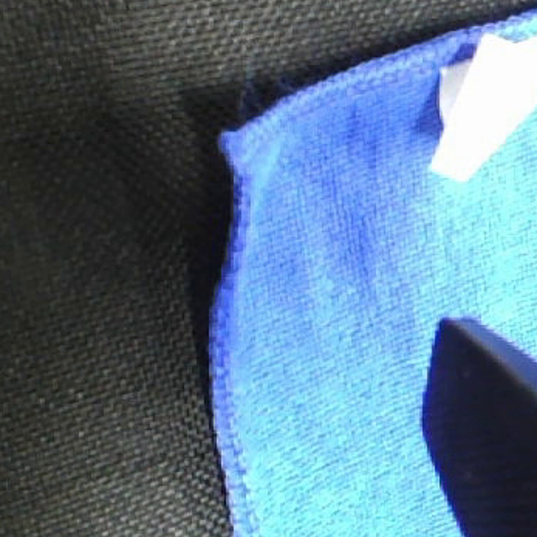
With depth held fixed, what translation aligns the gripper with the towel @ (358,248) in inches? Return JSON. Count right and down as positive.
Answer:
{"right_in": 1.4, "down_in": -0.2}
How far ahead, along the approach direction, is the towel @ (358,248) from the gripper fingers in inches? Return JSON.
Answer:
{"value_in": 1.3}
